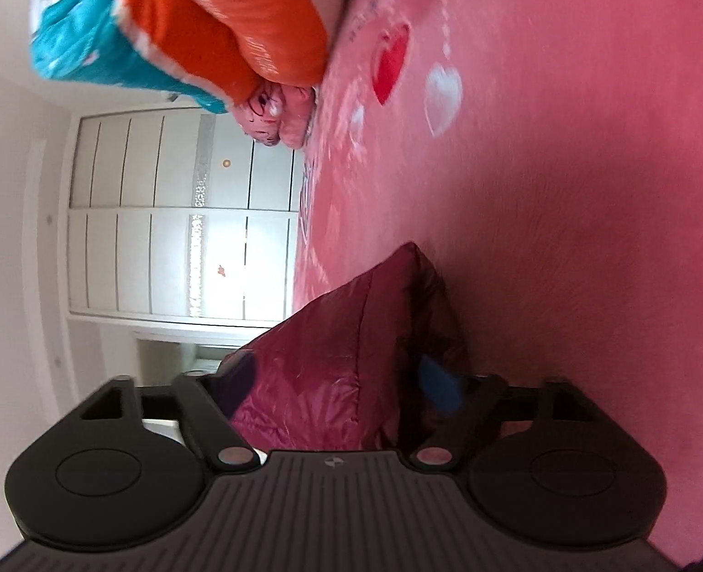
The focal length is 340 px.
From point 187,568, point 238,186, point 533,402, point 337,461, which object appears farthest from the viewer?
point 238,186

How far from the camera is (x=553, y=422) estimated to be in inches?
2.54

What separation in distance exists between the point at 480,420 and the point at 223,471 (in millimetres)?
58

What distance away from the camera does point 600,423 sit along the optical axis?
0.061 meters

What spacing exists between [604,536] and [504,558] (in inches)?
0.74

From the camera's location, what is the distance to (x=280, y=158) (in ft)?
7.244

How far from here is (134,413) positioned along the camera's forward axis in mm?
67

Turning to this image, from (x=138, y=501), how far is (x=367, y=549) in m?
0.039

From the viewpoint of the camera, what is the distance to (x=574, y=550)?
0.107 feet

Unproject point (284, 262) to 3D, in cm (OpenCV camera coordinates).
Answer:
(-46.4, -16.4, 233.4)

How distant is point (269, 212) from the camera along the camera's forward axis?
225.6 cm

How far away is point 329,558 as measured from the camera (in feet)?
0.122

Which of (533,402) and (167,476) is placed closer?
(167,476)

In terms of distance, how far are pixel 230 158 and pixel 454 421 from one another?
238.8 cm

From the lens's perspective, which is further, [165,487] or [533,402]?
[533,402]

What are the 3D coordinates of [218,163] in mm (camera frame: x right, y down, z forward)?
(-895, -835, 2100)

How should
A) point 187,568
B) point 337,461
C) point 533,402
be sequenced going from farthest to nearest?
point 533,402, point 337,461, point 187,568

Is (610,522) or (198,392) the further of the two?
(198,392)

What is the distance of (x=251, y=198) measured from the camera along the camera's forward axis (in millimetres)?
2207

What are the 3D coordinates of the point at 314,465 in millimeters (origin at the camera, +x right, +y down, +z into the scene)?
(-7, 33, 57)

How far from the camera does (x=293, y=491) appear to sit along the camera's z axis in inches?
1.98

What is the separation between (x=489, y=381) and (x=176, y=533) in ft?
0.291

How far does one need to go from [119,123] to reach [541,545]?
269.8 centimetres
